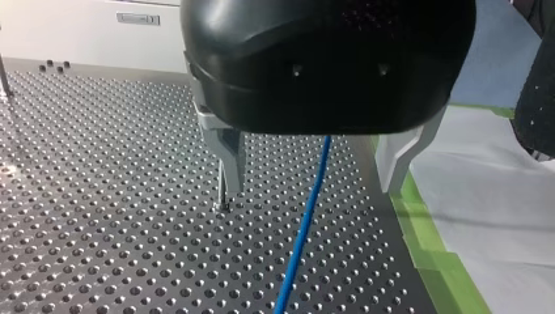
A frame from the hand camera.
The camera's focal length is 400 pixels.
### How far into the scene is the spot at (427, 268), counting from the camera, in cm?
39.1

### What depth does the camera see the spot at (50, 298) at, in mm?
315

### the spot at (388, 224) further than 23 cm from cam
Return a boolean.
True

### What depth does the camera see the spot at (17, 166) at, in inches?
18.0

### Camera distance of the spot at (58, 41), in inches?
45.3

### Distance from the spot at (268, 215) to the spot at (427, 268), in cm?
17.0

